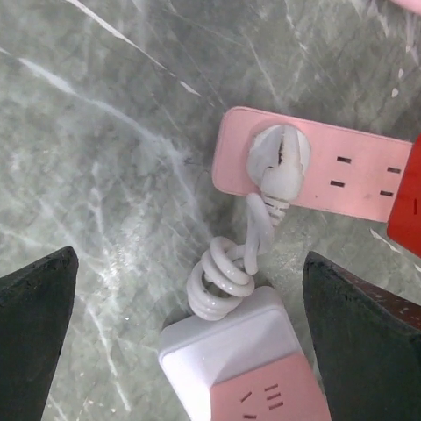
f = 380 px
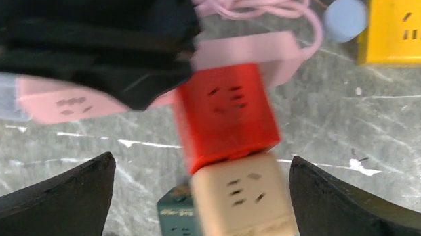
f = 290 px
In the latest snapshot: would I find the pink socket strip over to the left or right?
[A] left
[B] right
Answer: [A]
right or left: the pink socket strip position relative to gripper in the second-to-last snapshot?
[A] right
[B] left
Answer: [A]
